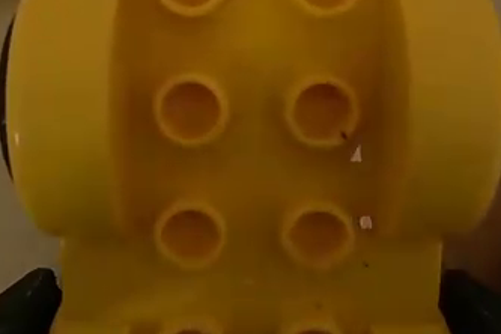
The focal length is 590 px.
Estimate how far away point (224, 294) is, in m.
0.078
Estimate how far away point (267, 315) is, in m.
0.078
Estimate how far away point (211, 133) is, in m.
0.072
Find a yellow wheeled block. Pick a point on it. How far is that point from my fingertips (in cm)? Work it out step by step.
Where the fingertips would meet: pixel (246, 303), depth ≈ 9.5 cm
Yellow wheeled block: pixel (253, 115), depth ≈ 7.4 cm
Forward = object depth − fingertip depth = 7.4 − 9.5 = -2.1 cm
Right of the fingertips ≈ 0.1 cm
Down from the fingertips ≈ -3.1 cm
Total distance = √(forward² + right² + down²) = √((-2.1)² + 0.1² + (-3.1)²) = 3.7 cm
